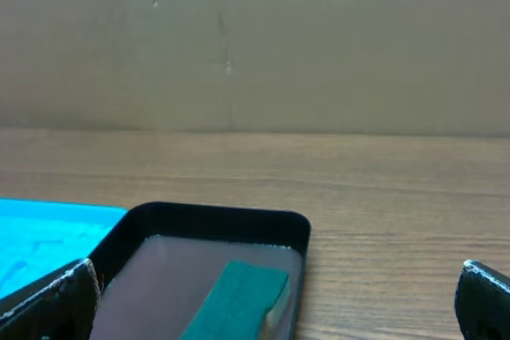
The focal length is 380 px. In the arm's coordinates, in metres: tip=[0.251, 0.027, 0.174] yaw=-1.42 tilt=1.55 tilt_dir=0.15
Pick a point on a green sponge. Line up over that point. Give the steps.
Green sponge: at (238, 316)
Going straight down, the gripper lands: below the image
Gap right in the image ≈ -0.034 m
Gap up in the image ≈ 0.118 m
Image right, in the arm's axes = (cos(yaw), sin(yaw)) = (cos(-1.42), sin(-1.42)) = (0.150, -0.989)
Image up, in the arm's axes = (-sin(yaw), cos(yaw)) = (0.989, 0.150)
Move = gap right · image right + gap up · image up = -0.034 · (0.150, -0.989) + 0.118 · (0.989, 0.150) = (0.112, 0.051) m
New position = tip + move = (0.251, 0.027) + (0.112, 0.051) = (0.363, 0.078) m
Length of the move = √(0.112² + 0.051²) = 0.123 m
Lined up before moving (within 0.02 m)? 0.123 ≥ 0.02, so no
